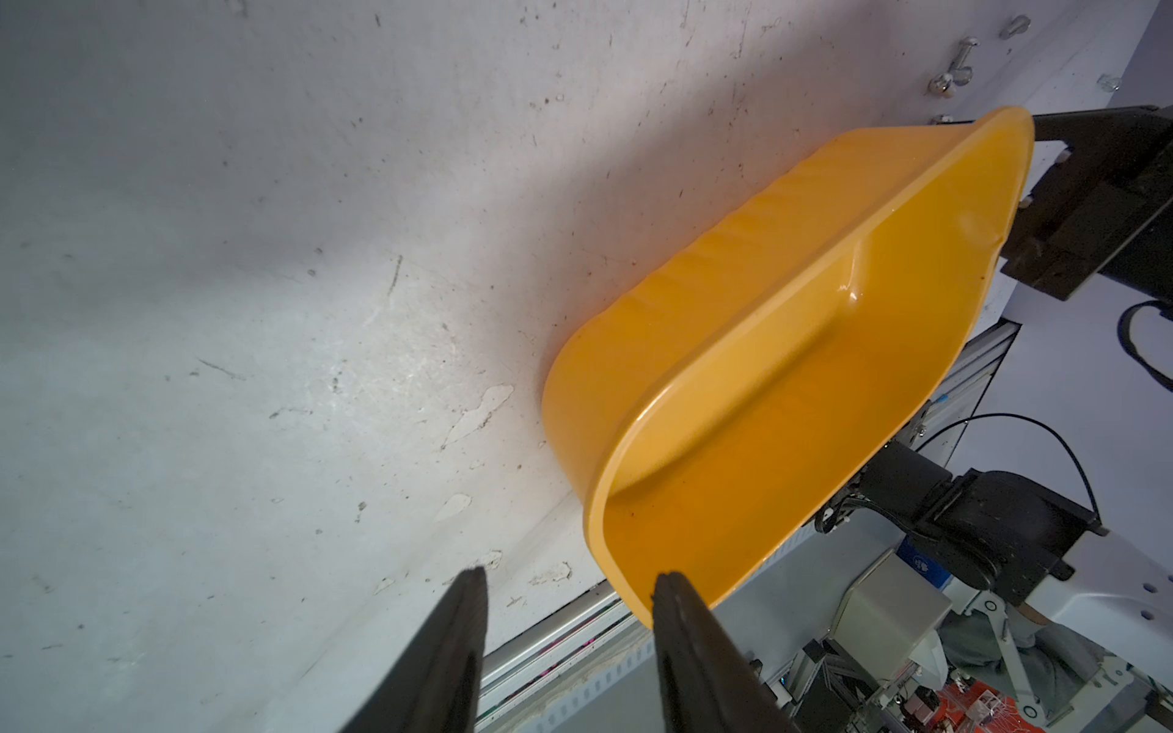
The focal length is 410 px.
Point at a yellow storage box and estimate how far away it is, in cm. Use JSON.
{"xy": [730, 390], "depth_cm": 25.7}
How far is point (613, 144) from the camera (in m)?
0.15
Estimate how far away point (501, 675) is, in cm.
27.2
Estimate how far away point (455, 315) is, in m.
0.15
